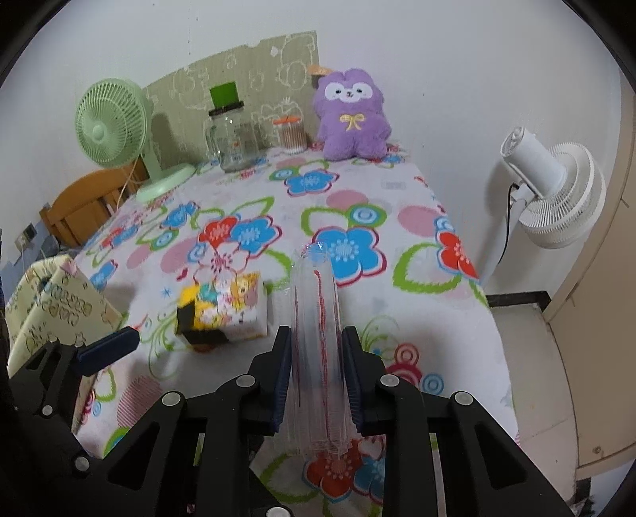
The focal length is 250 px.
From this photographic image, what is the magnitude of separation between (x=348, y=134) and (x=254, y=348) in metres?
0.38

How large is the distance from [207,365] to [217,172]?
453 mm

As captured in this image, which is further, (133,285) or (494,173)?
(494,173)

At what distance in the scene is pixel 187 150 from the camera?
55.1 centimetres

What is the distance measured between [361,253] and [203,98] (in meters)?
0.57

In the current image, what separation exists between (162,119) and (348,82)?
49.7cm

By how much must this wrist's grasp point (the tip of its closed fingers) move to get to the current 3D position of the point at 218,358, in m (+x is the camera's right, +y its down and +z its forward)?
(-0.076, 0.029, 0.039)

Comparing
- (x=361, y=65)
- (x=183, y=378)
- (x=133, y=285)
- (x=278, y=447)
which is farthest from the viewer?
(x=361, y=65)

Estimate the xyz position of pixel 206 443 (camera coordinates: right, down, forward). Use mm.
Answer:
(-29, 46, 49)

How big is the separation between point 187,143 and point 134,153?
0.20m

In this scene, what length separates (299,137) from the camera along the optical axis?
1.498 feet

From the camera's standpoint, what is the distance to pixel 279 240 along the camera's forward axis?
260 mm

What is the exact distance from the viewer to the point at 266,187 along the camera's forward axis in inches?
14.47

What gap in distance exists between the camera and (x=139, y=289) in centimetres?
23.8

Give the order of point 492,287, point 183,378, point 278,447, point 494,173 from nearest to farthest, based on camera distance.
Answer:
1. point 278,447
2. point 183,378
3. point 494,173
4. point 492,287

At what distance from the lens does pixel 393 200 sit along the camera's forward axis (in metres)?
0.29

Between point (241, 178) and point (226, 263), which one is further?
point (241, 178)

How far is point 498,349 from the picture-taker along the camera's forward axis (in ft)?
0.46

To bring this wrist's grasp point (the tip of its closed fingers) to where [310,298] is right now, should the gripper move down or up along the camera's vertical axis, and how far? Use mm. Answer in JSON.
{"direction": "up", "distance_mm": 24}

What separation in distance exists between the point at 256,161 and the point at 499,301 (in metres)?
1.12

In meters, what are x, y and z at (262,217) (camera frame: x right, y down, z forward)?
(-0.067, -0.070, 0.301)

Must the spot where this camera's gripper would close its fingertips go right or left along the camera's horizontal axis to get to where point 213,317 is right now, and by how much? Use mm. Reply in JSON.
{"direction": "left", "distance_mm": 76}

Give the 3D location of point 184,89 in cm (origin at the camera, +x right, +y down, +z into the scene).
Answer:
(-33.3, -46.3, 42.1)

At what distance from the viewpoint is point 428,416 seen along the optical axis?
6.3 centimetres

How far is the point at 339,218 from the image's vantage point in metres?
0.28

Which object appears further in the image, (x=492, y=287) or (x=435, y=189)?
(x=492, y=287)

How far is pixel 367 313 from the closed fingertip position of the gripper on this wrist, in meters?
0.07
